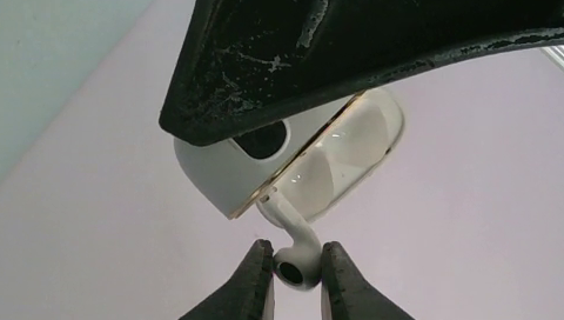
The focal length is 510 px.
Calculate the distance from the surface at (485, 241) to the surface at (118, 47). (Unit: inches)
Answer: Straight line: 25.6 inches.
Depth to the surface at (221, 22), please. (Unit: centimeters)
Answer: The depth is 10.9 centimeters.
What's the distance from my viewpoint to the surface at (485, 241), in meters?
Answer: 0.812 meters or so.
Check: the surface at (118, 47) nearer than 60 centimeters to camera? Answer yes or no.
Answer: no
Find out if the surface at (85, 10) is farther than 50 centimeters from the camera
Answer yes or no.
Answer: yes
